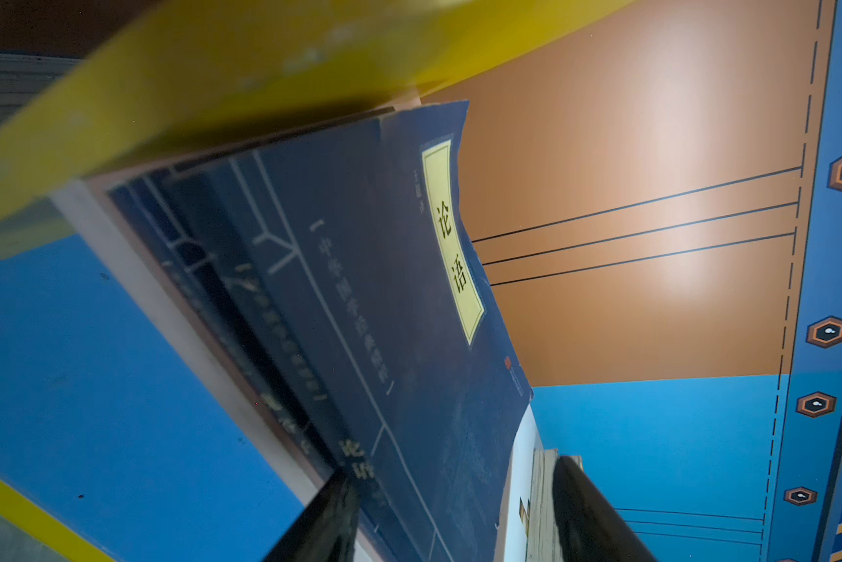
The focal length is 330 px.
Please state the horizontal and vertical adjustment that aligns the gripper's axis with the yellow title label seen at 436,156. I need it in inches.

0.3 inches to the left and 2.8 inches up

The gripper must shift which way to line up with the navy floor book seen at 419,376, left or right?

left

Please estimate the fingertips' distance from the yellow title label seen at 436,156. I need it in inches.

4.8 inches

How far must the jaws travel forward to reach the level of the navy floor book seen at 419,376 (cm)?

3.5 centimetres

